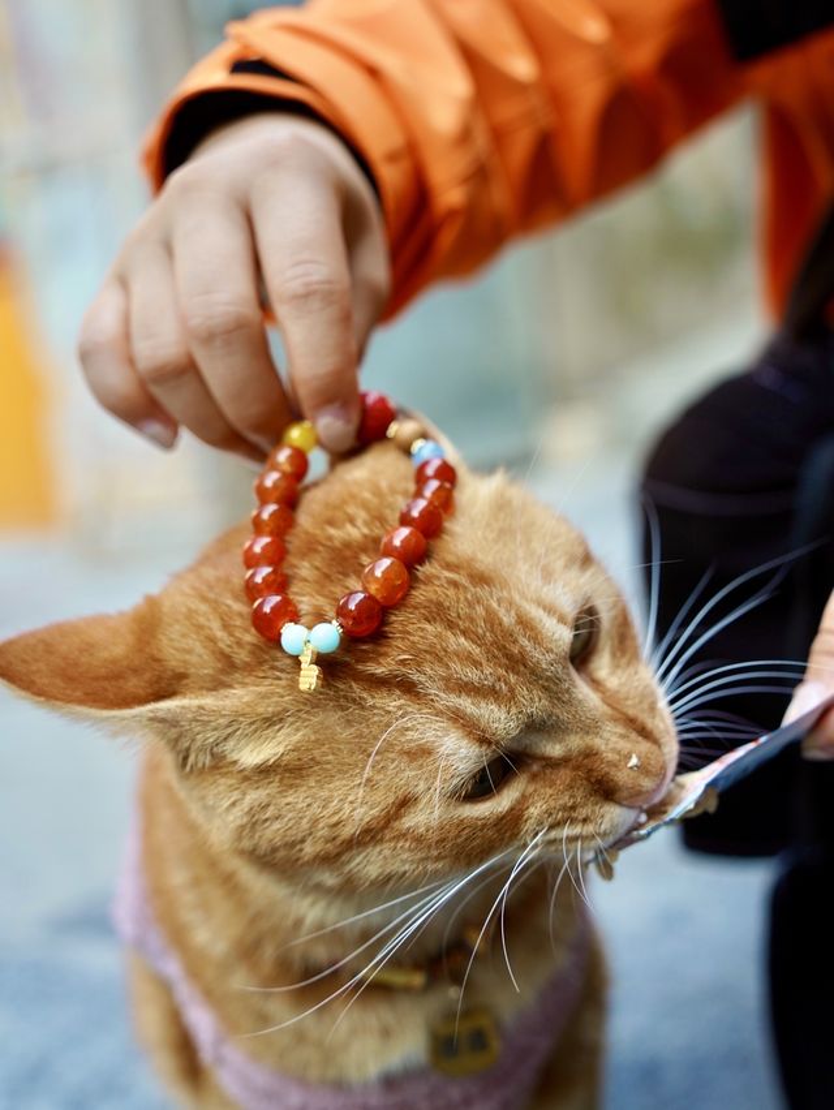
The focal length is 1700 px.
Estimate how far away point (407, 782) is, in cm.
40.9
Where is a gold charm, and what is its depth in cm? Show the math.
Pixel: (465, 1044)
Edges: (431, 1066), (495, 1024)
Apparent span = √((495 − 431)² + (1066 − 1024)²) = 77 px
Real span ≈ 2.1 cm
Depth = focal length × real span ÷ apparent span = 1700 × 2.1 ÷ 77 = 46.4 cm
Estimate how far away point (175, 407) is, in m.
0.443
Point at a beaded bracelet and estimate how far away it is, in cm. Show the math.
Pixel: (377, 573)
Edges: (280, 644), (413, 420)
Apparent span = √((413 − 280)² + (644 − 420)²) = 261 px
Real span ≈ 6.4 cm
Depth = focal length × real span ÷ apparent span = 1700 × 6.4 ÷ 261 = 41.7 cm
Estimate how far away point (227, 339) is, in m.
0.422
